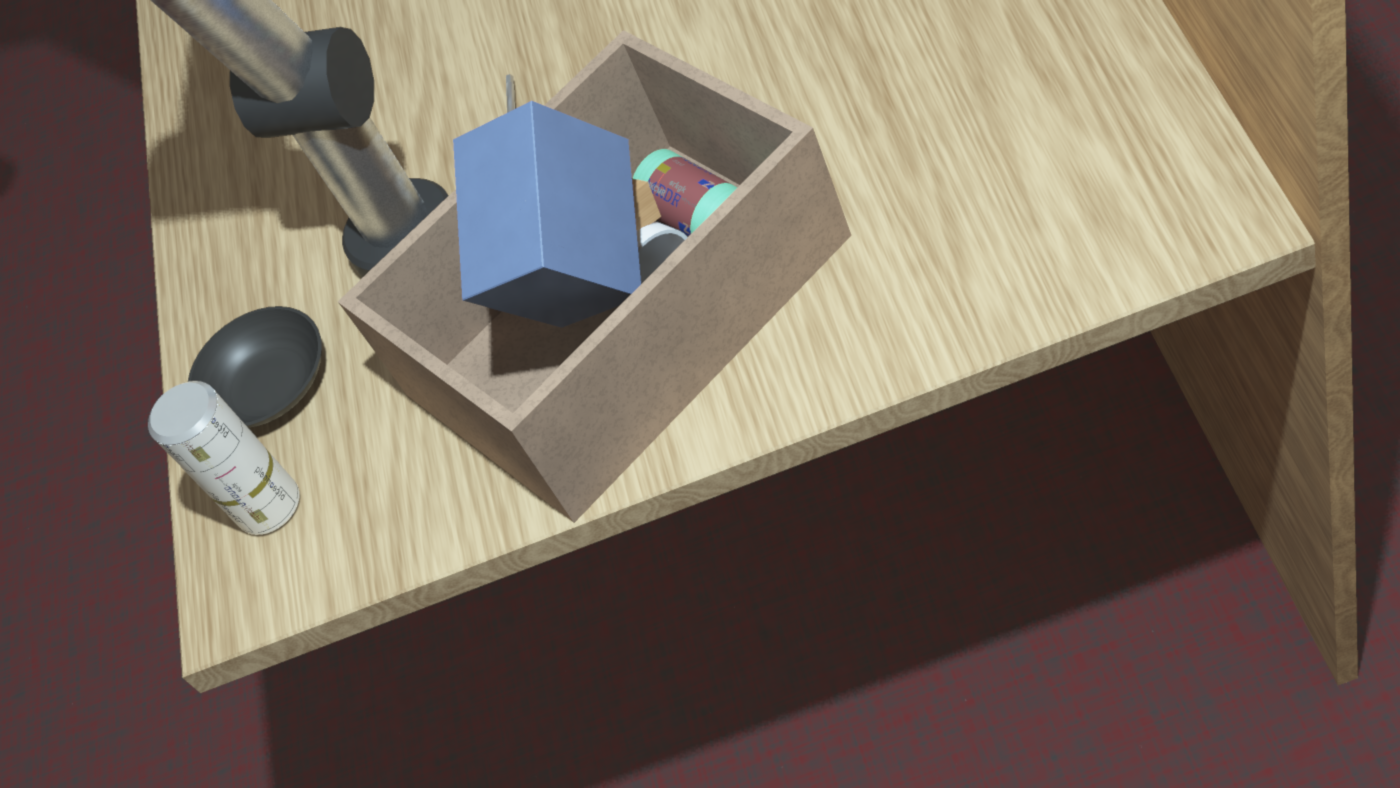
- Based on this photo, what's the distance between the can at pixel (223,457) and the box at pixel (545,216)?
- I'd say 29 cm.
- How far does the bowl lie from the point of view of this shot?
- The depth is 147 cm.
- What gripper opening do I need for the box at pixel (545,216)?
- Around 12 cm, I'd say.
